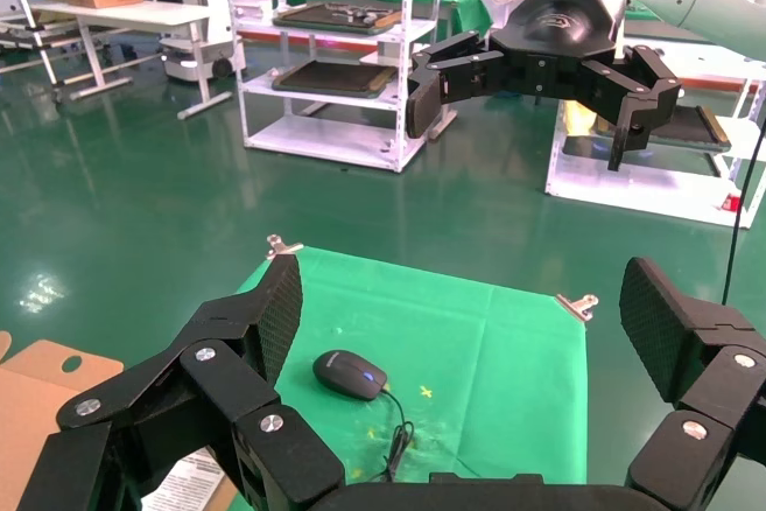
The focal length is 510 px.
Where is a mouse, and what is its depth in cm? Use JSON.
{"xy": [344, 371], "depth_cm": 67.2}
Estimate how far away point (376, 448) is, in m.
0.623
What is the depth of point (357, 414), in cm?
66.5
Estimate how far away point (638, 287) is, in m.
0.148
